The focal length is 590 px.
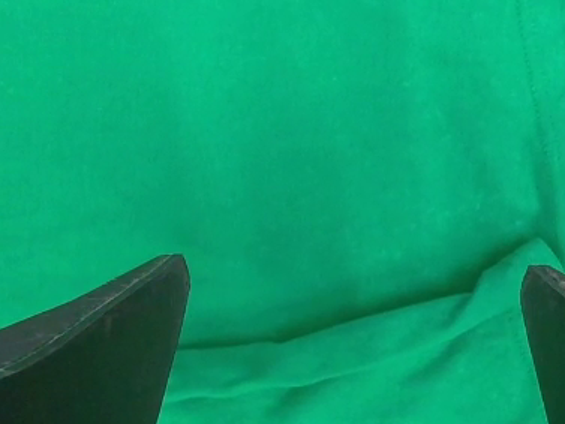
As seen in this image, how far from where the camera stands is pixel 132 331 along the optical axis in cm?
12.2

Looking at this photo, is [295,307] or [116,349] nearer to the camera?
[116,349]

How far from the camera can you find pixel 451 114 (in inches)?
10.43

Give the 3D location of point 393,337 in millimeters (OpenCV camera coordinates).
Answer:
(51, 58, 267)

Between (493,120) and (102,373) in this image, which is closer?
(102,373)

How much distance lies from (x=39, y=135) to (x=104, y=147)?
0.028 meters

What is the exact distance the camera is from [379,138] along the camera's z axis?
0.876ft

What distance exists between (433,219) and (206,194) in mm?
104

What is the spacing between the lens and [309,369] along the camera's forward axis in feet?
0.876

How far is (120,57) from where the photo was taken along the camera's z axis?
0.885ft

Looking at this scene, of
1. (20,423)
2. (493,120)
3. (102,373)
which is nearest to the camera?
(20,423)

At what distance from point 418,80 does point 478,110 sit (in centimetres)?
3.1

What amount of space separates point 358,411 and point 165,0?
0.677 feet

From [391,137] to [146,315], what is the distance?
6.63 inches

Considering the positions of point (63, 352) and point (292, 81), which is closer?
point (63, 352)

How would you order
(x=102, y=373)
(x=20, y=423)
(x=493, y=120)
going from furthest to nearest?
(x=493, y=120) > (x=102, y=373) > (x=20, y=423)

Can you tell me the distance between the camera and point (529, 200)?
26.3cm

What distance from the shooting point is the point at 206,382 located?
0.270 metres

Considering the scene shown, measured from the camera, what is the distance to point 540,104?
0.857 feet

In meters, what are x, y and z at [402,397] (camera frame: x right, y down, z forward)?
(0.057, 0.088, 0.272)

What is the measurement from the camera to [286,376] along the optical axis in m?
0.267

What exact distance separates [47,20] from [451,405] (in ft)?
0.829

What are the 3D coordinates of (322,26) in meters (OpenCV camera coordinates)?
(0.019, -0.084, 0.266)
